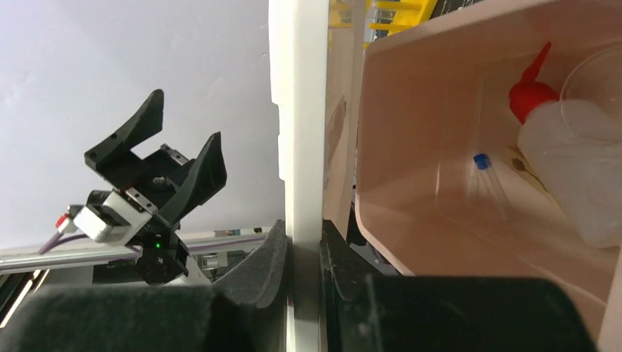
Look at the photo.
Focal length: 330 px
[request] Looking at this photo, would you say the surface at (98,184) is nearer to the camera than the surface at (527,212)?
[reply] No.
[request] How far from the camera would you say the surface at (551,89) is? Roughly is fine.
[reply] 28 cm.
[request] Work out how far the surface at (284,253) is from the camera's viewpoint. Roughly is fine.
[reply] 10 cm.
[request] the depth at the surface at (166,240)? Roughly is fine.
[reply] 45 cm.
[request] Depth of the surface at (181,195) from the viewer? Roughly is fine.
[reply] 39 cm.
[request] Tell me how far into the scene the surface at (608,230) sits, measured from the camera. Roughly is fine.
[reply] 22 cm.
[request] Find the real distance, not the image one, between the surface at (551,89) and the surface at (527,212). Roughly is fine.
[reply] 13 cm.
